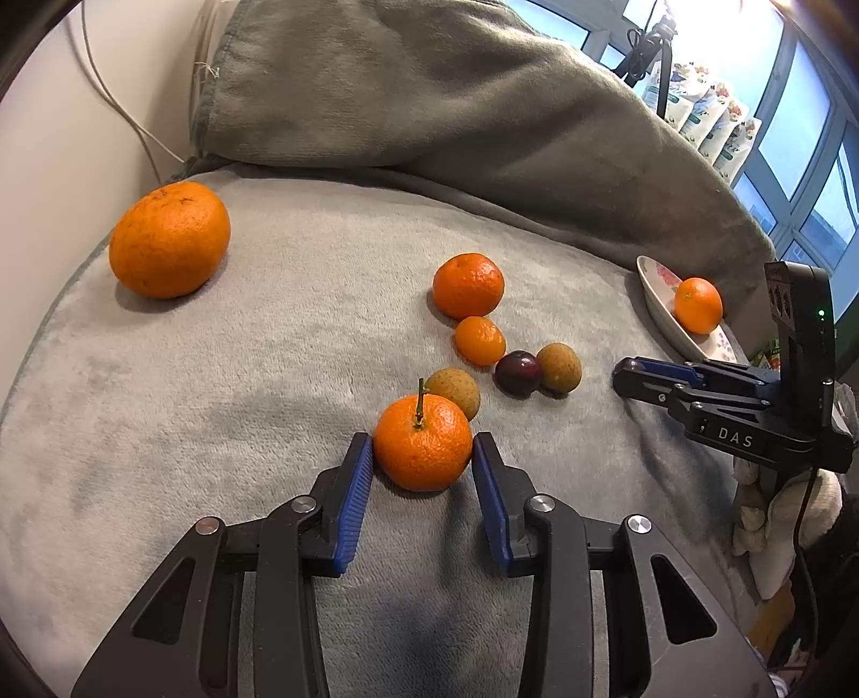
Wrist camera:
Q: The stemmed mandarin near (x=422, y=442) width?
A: 3.6 cm
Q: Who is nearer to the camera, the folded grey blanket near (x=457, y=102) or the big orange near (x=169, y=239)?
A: the big orange
